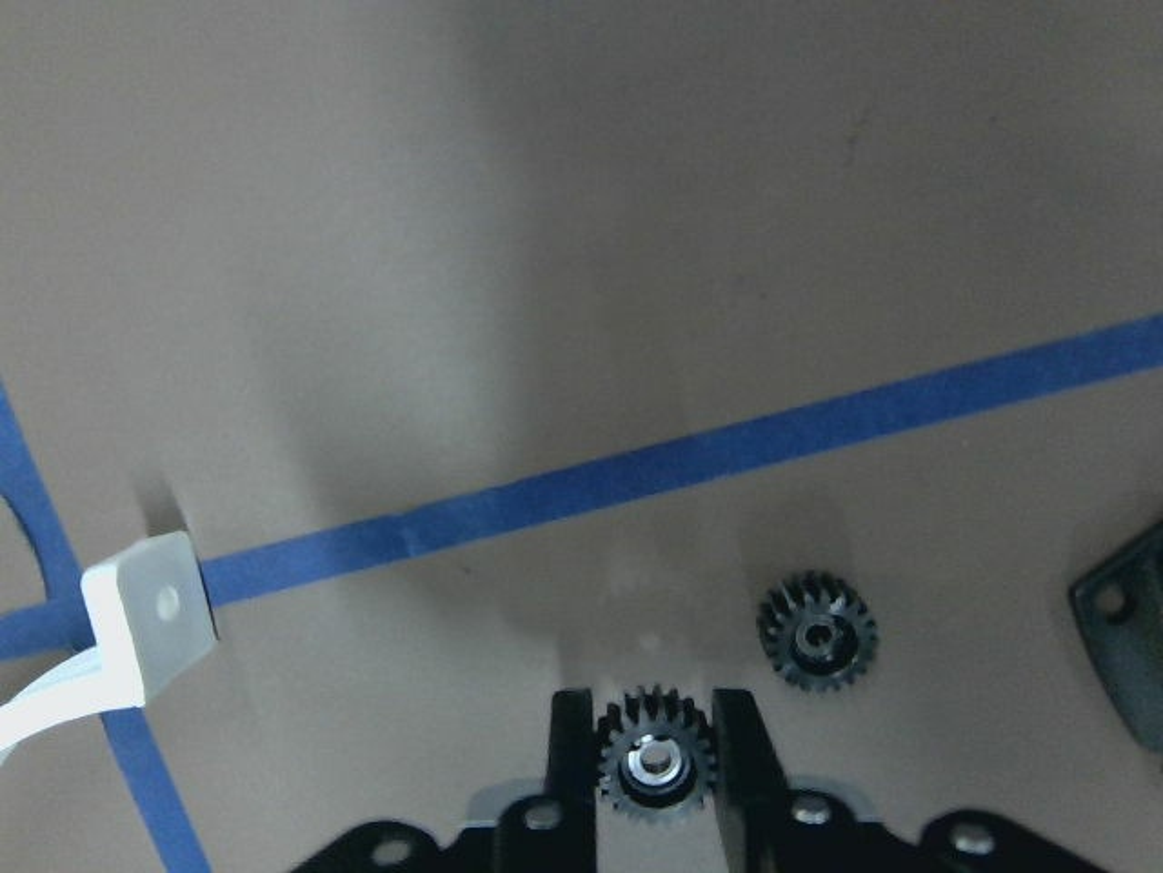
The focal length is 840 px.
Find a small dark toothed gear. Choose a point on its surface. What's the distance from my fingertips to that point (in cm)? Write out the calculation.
Where the fingertips would meet: pixel (651, 742), depth ≈ 16.0 cm
Small dark toothed gear: pixel (656, 764), depth ≈ 14.6 cm
Ahead = object depth - fingertip depth = 14.6 - 16.0 = -1.4 cm
Right of the fingertips ≈ 0.0 cm
Down from the fingertips ≈ -0.1 cm
Total distance = √(ahead² + right² + down²) = √((-1.4)² + 0.0² + (-0.1)²) = 1.4 cm
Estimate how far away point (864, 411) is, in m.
0.162
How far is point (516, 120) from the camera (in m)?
0.150
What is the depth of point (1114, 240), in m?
0.154
